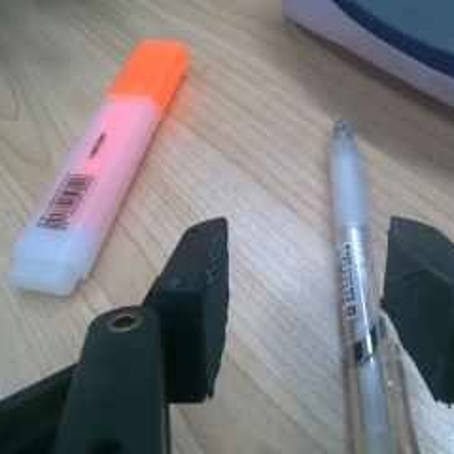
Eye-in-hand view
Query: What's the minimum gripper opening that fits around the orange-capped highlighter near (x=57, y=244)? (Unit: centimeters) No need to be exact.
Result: ~2 centimeters
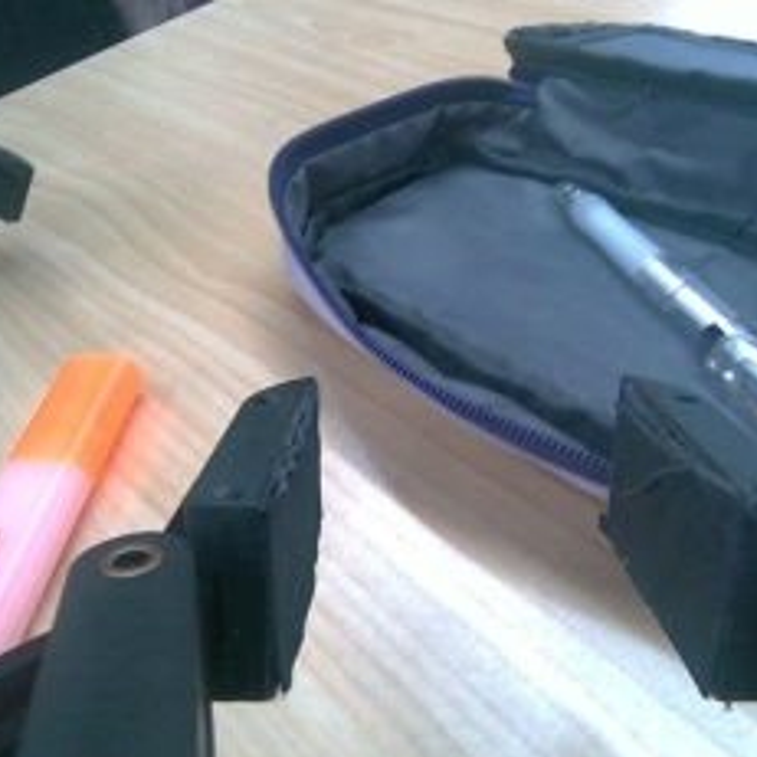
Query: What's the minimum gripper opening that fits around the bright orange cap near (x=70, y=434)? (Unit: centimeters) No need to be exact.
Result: ~2 centimeters
